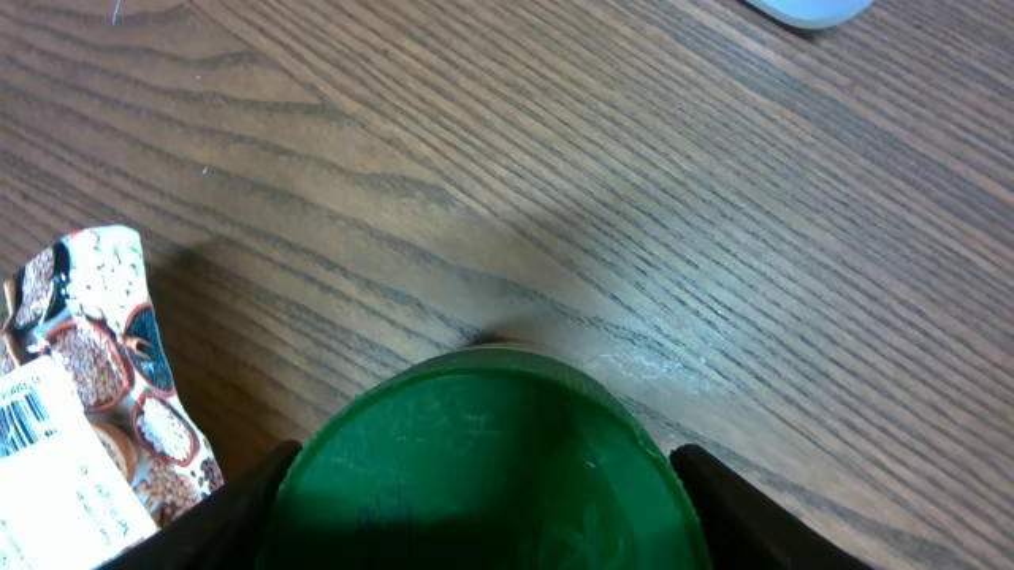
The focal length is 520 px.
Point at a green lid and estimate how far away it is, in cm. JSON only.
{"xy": [484, 467], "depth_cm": 7.2}
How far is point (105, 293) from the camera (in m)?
0.121
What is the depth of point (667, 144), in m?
0.160
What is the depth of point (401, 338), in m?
0.161
